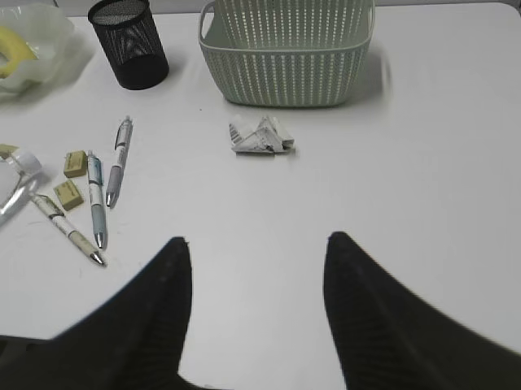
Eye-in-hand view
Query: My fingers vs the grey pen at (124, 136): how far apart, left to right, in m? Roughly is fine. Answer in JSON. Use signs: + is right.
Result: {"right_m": -0.16}
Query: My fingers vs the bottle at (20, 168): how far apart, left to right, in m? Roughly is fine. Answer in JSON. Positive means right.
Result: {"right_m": -0.27}
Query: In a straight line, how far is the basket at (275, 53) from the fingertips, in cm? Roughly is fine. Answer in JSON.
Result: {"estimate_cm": 36}
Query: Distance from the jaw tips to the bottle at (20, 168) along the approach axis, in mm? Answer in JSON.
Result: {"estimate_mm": 335}
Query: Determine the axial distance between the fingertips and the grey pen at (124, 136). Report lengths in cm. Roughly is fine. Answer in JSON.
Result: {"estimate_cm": 39}
